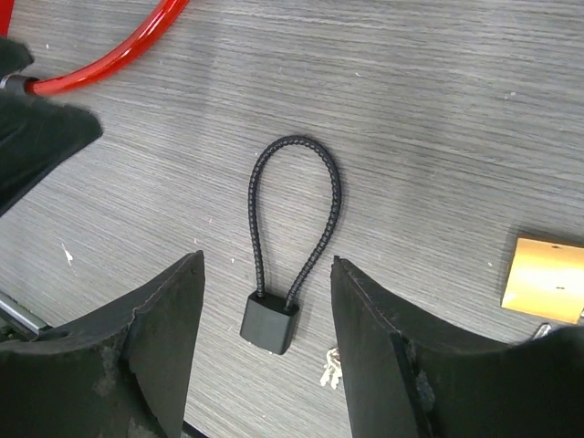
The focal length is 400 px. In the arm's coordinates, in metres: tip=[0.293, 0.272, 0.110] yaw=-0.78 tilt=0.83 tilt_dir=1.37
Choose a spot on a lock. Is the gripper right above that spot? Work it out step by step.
Lock: at (549, 282)
Where the gripper would land: (351, 219)
Offset right in the image ≈ 0.098 m
Offset up in the image ≈ -0.015 m
Image right, in the arm's axes = (cos(yaw), sin(yaw)) = (cos(-0.78), sin(-0.78)) = (0.711, -0.703)
Image up, in the arm's axes = (-sin(yaw), cos(yaw)) = (0.703, 0.711)
Move = offset right * image right + offset up * image up = 0.098 * (0.711, -0.703) + (-0.015) * (0.703, 0.711) = (0.059, -0.080) m
Goal = tip + move = (0.293, 0.272) + (0.059, -0.080) = (0.352, 0.192) m
Length of the move = sqrt(0.059^2 + (-0.080)^2) = 0.099 m
Lined up (within 0.02 m)? 0.099 >= 0.02, so no
